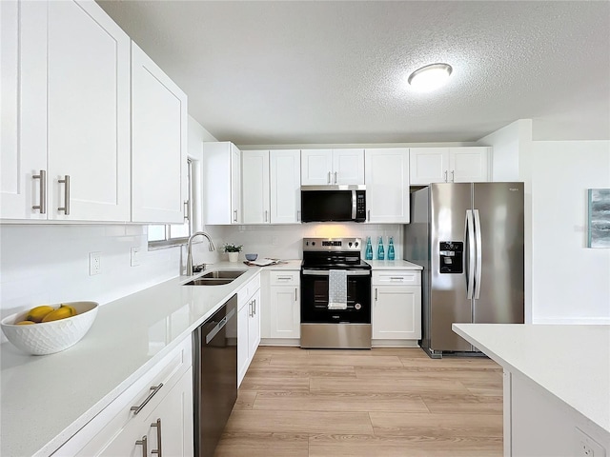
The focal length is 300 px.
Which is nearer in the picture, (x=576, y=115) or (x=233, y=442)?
(x=233, y=442)

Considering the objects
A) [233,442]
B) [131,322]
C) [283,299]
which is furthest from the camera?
[283,299]

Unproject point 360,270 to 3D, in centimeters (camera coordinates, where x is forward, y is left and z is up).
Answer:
(315, -59, -45)

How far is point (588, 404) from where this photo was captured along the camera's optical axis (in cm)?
68

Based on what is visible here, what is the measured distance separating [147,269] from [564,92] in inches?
135

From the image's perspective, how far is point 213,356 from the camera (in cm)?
159

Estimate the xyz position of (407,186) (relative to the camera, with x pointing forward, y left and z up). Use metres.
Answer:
(3.44, -1.18, 0.49)

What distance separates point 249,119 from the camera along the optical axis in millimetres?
2889

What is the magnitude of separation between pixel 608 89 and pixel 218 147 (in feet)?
11.1

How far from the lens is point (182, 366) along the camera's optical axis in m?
1.27

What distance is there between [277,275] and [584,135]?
3980mm

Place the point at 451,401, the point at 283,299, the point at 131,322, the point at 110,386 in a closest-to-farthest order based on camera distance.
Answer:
the point at 110,386, the point at 131,322, the point at 451,401, the point at 283,299

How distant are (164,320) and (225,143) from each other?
2.24 meters

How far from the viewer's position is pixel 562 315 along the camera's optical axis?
390 cm

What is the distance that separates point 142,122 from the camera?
4.70 feet

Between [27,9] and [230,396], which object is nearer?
[27,9]

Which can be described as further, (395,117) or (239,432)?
(395,117)

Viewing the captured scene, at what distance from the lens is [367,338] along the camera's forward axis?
125 inches

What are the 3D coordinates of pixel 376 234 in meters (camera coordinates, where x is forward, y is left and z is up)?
(3.77, -0.91, -0.08)

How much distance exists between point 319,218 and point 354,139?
1059 millimetres

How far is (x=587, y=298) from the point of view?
387 centimetres

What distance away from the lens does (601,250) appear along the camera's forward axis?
3826 mm

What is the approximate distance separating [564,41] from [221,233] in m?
3.45
